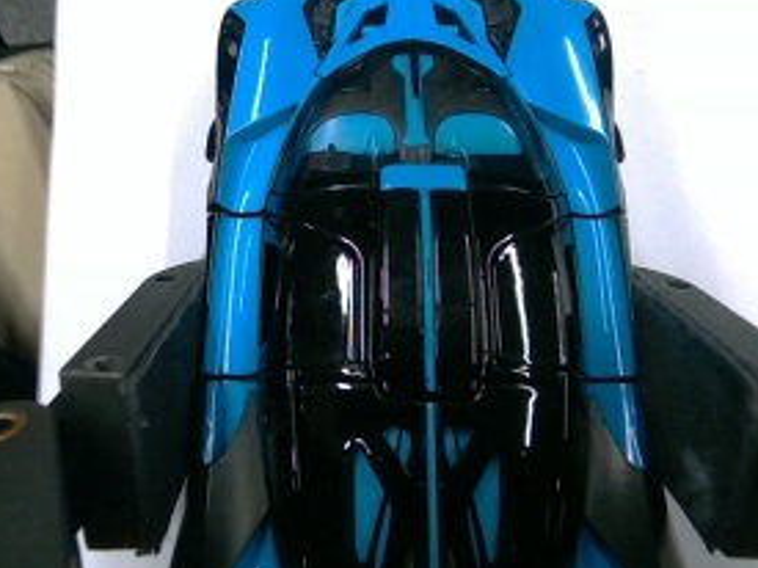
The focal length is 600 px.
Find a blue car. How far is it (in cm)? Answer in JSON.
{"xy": [423, 453], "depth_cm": 7.1}
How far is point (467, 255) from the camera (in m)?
0.075
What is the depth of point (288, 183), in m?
0.080
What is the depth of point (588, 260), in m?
0.078
